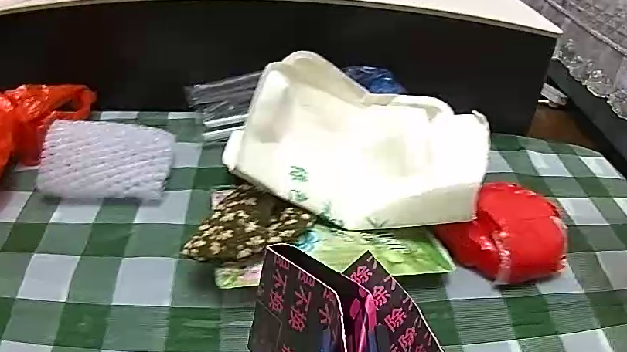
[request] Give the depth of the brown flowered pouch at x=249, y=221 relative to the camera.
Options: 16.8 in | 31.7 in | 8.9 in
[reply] 8.9 in
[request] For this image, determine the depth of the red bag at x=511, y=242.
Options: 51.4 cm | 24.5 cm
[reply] 24.5 cm
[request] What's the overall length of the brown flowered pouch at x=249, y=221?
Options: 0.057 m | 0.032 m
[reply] 0.057 m
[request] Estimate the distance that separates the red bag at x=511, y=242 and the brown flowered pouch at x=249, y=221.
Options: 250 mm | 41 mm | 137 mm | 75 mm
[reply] 137 mm
